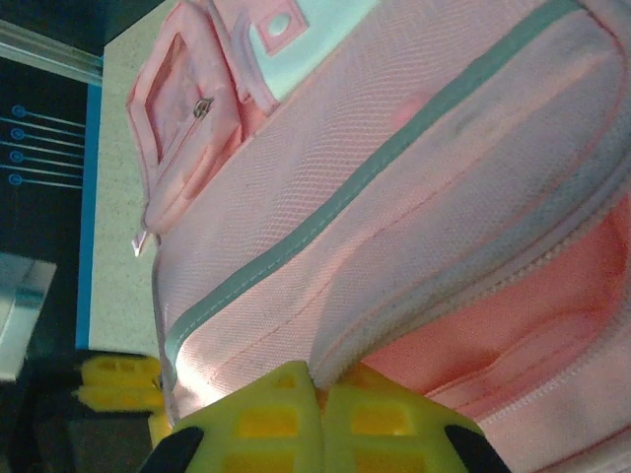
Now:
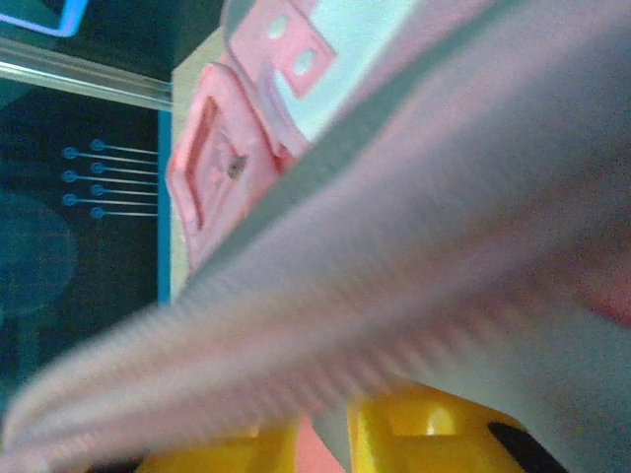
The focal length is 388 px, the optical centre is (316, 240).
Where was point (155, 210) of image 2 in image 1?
[79, 182]
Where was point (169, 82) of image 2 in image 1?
[100, 57]
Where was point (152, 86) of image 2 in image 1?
[83, 58]
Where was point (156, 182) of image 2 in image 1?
[82, 155]
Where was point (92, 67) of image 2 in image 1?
[16, 30]
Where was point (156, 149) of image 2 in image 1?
[83, 122]
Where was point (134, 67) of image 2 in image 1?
[64, 37]
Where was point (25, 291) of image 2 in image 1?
out of view
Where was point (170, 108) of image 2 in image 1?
[100, 83]
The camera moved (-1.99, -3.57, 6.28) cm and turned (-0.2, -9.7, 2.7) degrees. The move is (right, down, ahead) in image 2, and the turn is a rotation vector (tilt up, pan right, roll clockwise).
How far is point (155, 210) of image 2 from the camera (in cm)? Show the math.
Same point in image 1: (79, 182)
Lens distortion: small
Without the rotation = (79, 182) rotated by (0.2, 9.7, -2.7) degrees = (159, 194)
Parallax in y = 194 - 210 = -16 px
Pixels from centre = 194 - 240 = -46 px
Depth = (focal length · move down - pixels from centre · move ahead) / parallax = (388 · (-3.57) - (-46) · 6.28) / (-16) = (-1385.16 - (-288.88)) / (-16) = -1096.28 / (-16) = 68.5 cm
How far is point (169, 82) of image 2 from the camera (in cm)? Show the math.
Same point in image 1: (100, 57)
Lens distortion: small
Without the rotation = (100, 57) rotated by (0.2, 9.7, -2.7) degrees = (172, 77)
Parallax in y = 77 - 82 = -5 px, too small to triangulate
Depth by eye ≈ 65.8 cm
